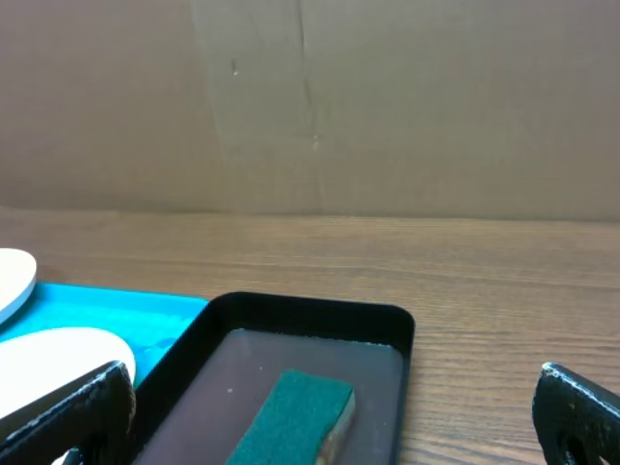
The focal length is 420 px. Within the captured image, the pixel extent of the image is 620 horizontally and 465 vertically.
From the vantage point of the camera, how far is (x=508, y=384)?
1.053 ft

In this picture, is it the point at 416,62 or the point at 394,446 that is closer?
the point at 394,446

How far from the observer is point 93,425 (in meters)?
0.08

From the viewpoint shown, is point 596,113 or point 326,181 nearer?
point 596,113

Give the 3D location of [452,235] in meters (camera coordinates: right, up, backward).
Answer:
(0.192, -0.004, -0.553)

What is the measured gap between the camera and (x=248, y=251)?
57.1 centimetres

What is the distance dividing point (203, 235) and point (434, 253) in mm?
333

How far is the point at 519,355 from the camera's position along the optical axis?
0.35 meters

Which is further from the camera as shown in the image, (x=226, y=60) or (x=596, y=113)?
(x=226, y=60)

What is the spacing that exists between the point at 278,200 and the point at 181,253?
0.17 metres

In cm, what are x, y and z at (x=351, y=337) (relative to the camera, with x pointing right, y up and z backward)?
(3.8, -9.5, -37.8)

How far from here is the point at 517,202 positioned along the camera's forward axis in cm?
56.5

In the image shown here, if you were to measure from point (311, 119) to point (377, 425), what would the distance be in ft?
1.38

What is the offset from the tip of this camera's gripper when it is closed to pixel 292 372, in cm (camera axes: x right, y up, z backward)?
(-1.7, -7.1, -22.2)

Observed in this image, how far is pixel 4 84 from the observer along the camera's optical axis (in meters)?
0.72

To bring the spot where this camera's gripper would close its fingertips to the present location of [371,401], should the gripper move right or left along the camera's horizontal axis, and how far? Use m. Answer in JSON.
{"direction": "right", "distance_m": 0.043}

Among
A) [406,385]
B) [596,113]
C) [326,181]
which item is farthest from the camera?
[326,181]

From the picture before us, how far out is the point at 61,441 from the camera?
74 mm

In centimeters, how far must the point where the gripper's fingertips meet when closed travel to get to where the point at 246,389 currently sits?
27.0

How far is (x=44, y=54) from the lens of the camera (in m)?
0.67

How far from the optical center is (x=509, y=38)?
0.48 m

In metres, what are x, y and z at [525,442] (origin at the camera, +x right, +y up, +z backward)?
(0.145, -0.142, -0.274)

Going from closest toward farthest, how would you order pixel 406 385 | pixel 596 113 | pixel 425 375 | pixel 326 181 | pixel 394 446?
pixel 394 446
pixel 406 385
pixel 425 375
pixel 596 113
pixel 326 181

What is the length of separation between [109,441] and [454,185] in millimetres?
558

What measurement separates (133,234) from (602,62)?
0.67 metres

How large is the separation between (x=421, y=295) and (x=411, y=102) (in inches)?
10.17

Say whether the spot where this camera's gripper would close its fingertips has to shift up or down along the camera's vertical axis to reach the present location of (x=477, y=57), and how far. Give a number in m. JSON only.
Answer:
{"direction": "up", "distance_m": 0.247}
